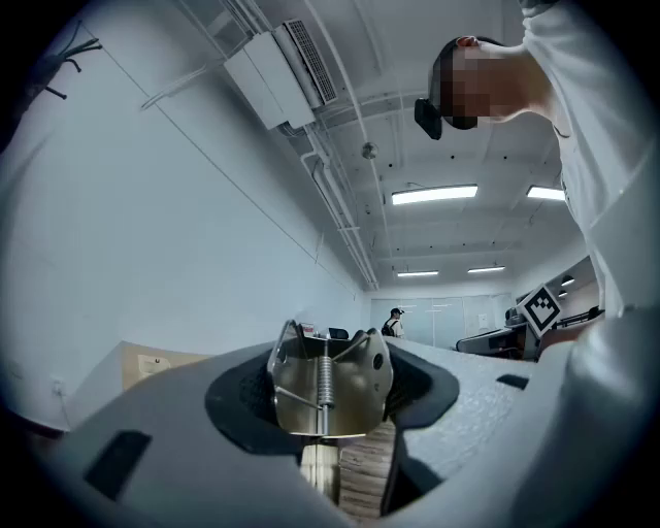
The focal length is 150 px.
<question>In three-dimensional space, how far apart are the spot at pixel (x=391, y=276) and the spot at pixel (x=222, y=216)? Answer in a sentence.</question>
<answer>The direct distance between the spot at pixel (x=391, y=276) and the spot at pixel (x=222, y=216) works out to 18.4 ft.</answer>
<question>Compute the depth of the spot at pixel (x=243, y=318) in camera coordinates. Answer in a sentence.</question>
<answer>Relative to the camera, the spot at pixel (x=243, y=318) sits at a depth of 4.1 ft.</answer>
<question>The spot at pixel (x=304, y=194) and the spot at pixel (x=360, y=201): which one is nearer to the camera? Answer in a sentence.</question>
<answer>Of the two, the spot at pixel (x=304, y=194) and the spot at pixel (x=360, y=201), the one nearest the camera is the spot at pixel (x=304, y=194).</answer>
<question>what's the real distance the spot at pixel (x=243, y=318) to the spot at pixel (x=304, y=194)
Answer in a sentence.</question>
<answer>The segment joining the spot at pixel (x=243, y=318) and the spot at pixel (x=304, y=194) has a length of 6.5 ft.</answer>
<question>Depth ordering question: the spot at pixel (x=391, y=276) in front of the spot at pixel (x=222, y=216) relative to the camera? True or false?</question>
<answer>False</answer>
<question>Pick the farther one: the spot at pixel (x=246, y=248) or the spot at pixel (x=340, y=135). Answer in a sentence.</question>
<answer>Between the spot at pixel (x=246, y=248) and the spot at pixel (x=340, y=135), the greater distance from the camera belongs to the spot at pixel (x=340, y=135).</answer>
